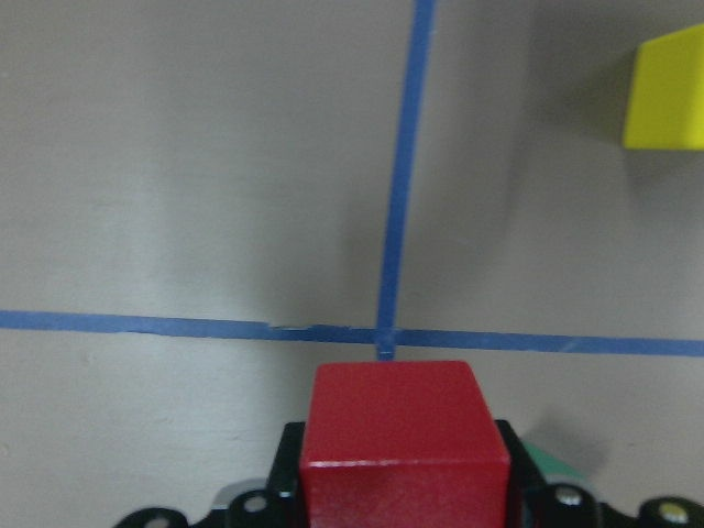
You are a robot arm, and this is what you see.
Which one's further back, the spot at (361, 83) or the spot at (684, 505)? The spot at (361, 83)
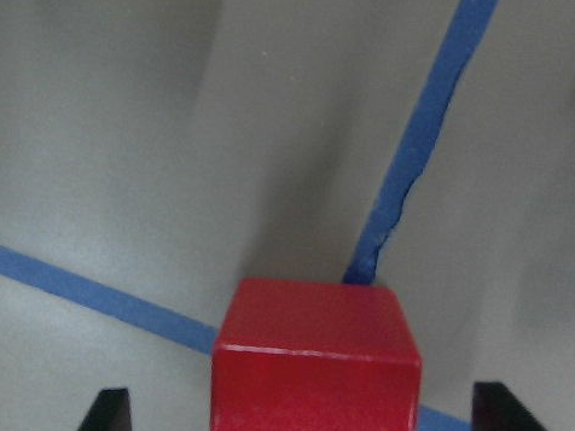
Which one's further back, the spot at (233, 357) or the spot at (472, 44)? The spot at (472, 44)
